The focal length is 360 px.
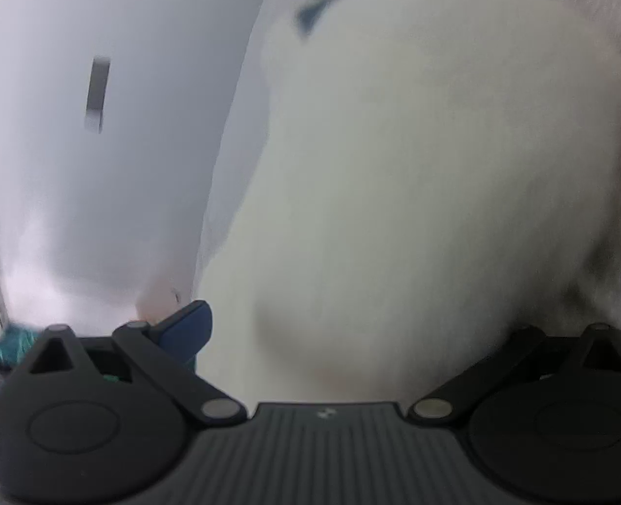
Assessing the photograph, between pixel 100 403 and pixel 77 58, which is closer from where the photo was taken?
pixel 100 403

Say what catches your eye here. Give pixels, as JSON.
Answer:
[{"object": "garment", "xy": [420, 184]}]

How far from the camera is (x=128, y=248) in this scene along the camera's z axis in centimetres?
172.2

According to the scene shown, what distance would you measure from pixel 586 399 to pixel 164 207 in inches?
71.72

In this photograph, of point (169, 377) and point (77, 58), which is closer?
point (169, 377)

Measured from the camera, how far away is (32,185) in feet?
4.560

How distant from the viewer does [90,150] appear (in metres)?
1.418

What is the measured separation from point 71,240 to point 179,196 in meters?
0.669

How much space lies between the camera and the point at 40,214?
1473mm

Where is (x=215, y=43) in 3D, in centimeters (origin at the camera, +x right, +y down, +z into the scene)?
(-43.4, -91.1, 135.1)

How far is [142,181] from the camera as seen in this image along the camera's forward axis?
157.7 centimetres

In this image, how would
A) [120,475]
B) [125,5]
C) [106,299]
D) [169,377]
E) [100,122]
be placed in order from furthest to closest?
[106,299] > [100,122] > [125,5] > [169,377] > [120,475]

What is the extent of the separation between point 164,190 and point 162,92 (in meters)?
0.473

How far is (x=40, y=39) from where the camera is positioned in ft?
3.482

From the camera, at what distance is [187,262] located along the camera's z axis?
6.109 ft

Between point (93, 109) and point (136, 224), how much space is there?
24.23 inches

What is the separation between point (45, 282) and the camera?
1665mm

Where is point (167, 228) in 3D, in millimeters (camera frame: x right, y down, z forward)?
(-730, -111, 1733)
